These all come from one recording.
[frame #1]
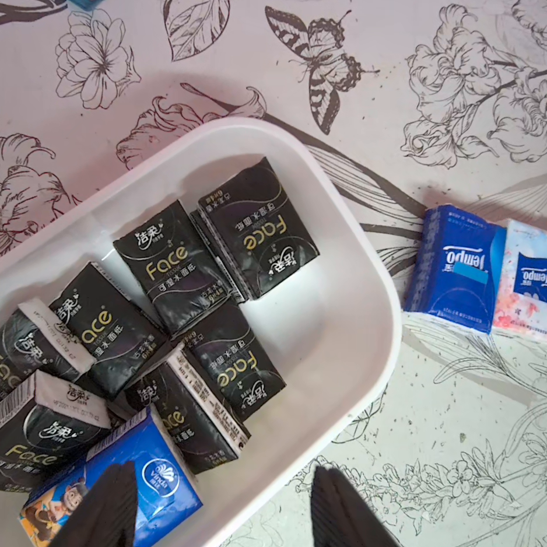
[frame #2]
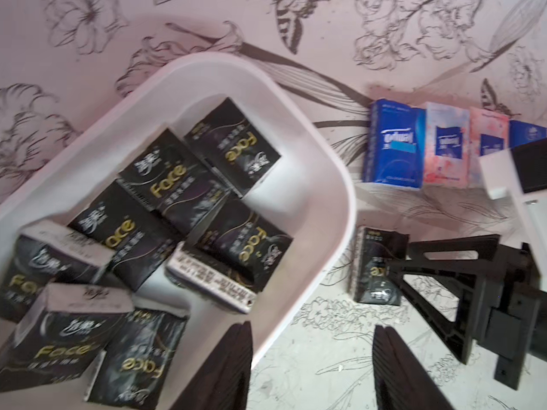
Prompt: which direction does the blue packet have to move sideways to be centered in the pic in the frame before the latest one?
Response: Left

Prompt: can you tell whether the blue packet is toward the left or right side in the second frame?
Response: Right

